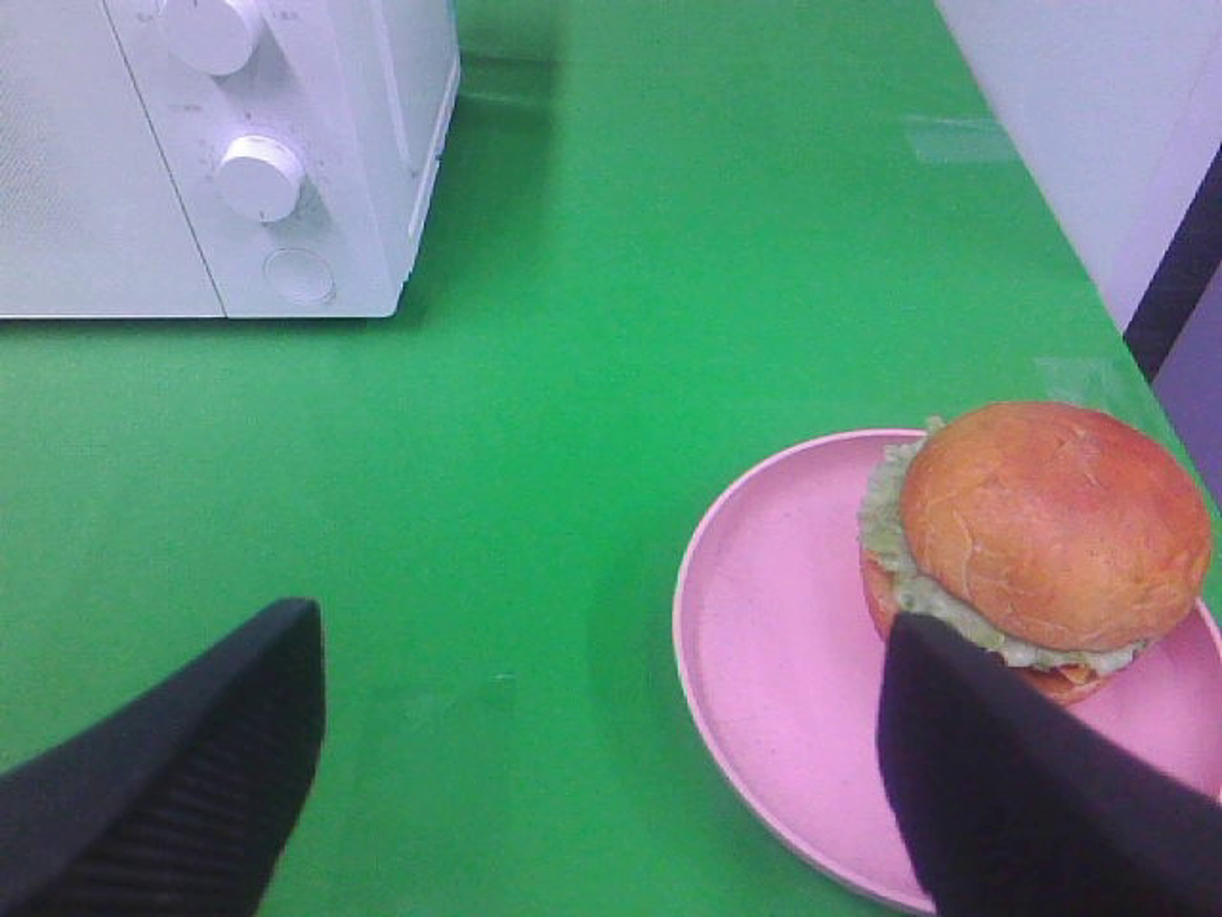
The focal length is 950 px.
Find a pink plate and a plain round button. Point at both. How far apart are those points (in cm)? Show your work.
Pink plate: at (778, 648), depth ~ 37.4 cm
Plain round button: at (298, 276), depth ~ 49.3 cm
Offset across the image ~ 27.9 cm
Depth offset = 49.3 - 37.4 = 11.9 cm
Total distance = sqrt(offset across the image**2 + depth offset**2) = sqrt(27.9**2 + 11.9**2) = 30.3 cm
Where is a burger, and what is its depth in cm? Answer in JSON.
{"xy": [1037, 526], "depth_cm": 29.5}
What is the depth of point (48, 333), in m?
0.56
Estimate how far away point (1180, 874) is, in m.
0.07
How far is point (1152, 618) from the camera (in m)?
0.29
